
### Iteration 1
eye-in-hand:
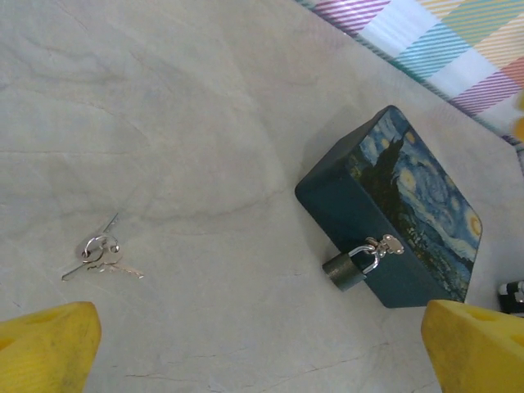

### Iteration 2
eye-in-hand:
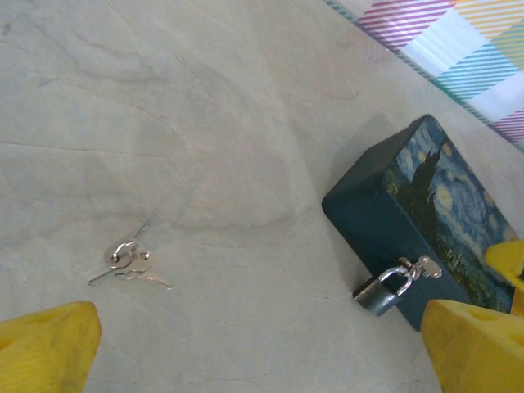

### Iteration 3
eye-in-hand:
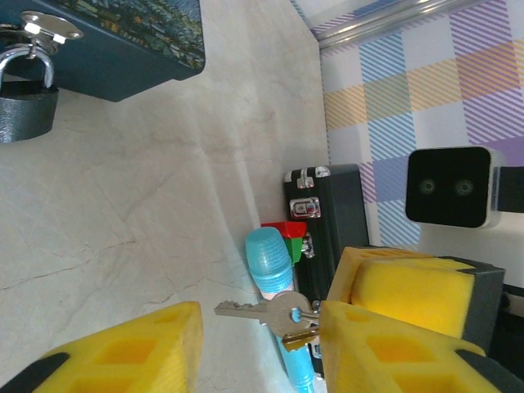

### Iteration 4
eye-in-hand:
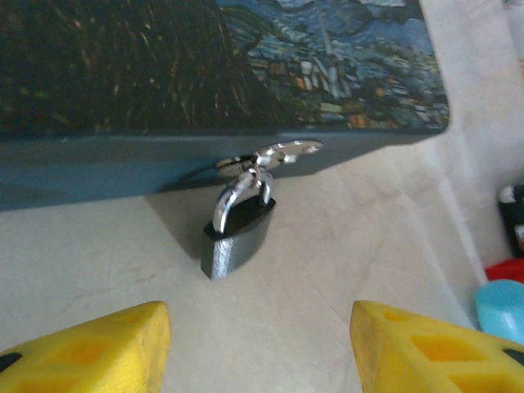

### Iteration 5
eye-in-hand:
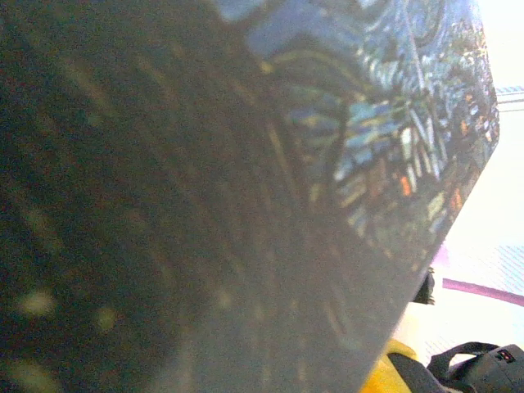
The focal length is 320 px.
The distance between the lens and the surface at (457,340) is 599mm.
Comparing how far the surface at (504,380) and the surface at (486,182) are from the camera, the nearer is the surface at (504,380).
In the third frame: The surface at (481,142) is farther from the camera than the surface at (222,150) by 251mm.
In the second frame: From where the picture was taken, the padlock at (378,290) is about 273mm away.
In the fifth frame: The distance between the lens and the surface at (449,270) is 637mm.
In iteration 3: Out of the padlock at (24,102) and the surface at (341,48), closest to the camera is the padlock at (24,102).
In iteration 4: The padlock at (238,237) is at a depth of 116mm.
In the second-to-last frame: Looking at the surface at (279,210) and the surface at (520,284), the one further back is the surface at (520,284).
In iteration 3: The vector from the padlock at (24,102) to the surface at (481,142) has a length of 683mm.
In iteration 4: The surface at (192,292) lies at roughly 132mm from the camera.
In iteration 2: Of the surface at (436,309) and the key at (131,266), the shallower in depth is the surface at (436,309).
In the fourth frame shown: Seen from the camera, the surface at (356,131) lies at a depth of 92mm.
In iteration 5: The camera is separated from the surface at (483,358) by 213mm.
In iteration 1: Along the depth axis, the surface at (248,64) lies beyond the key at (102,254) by 134mm.
